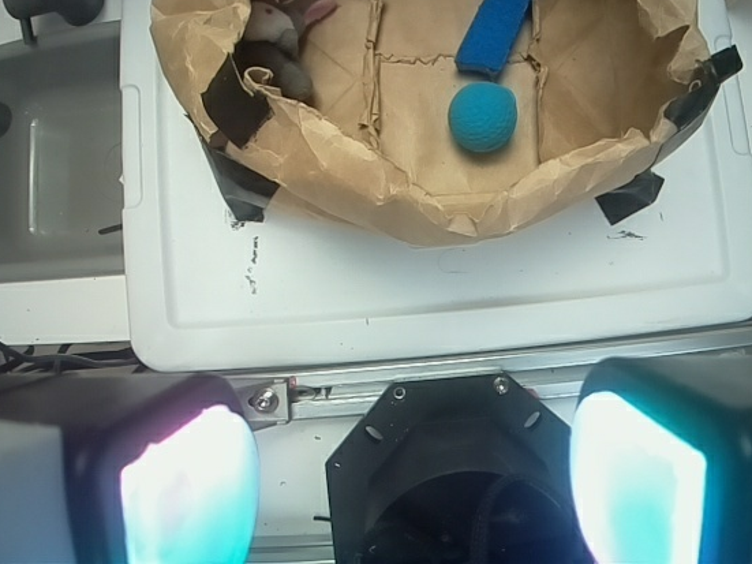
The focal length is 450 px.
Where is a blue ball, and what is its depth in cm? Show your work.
Location: (482, 118)
Endpoints: (482, 82), (482, 154)
Apparent span = 154 - 82 = 72 px
Actual span ≈ 4.2 cm
Depth = focal length × actual span / apparent span = 450 × 4.2 / 72 = 26.2 cm
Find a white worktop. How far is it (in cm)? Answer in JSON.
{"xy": [433, 291], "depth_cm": 27.8}
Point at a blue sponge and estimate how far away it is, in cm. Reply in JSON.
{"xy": [498, 23], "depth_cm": 26.9}
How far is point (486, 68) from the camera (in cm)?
27.4
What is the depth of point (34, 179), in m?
0.36
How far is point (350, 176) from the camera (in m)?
0.17
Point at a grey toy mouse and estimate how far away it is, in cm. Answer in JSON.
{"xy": [277, 45], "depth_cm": 25.8}
